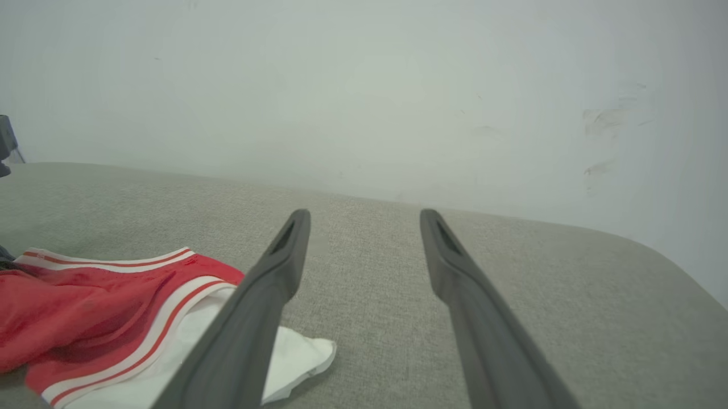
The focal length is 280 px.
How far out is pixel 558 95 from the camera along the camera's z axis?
448 millimetres

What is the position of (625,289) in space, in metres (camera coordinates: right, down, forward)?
(0.258, 0.087, 0.258)

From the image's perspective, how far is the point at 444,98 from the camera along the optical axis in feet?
1.592

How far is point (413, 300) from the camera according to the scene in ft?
0.743

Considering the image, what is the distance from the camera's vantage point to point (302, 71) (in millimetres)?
506

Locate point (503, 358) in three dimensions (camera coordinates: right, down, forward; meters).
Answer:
(0.029, 0.033, 0.056)

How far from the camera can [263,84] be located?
53.0 cm

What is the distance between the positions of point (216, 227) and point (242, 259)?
0.226 feet

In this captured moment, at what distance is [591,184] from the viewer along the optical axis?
0.505 meters

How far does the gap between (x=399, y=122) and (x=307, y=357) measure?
17.41 inches

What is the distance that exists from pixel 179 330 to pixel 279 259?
14.3cm

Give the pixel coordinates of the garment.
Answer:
(85,301)

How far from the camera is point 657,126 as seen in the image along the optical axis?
1.432ft

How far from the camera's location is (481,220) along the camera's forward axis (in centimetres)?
36.1

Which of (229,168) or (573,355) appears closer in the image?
(573,355)

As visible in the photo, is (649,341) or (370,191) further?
(370,191)

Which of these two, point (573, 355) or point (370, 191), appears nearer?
point (573, 355)

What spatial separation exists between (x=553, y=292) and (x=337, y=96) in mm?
447

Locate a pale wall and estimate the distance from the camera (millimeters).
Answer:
(364,86), 499 millimeters
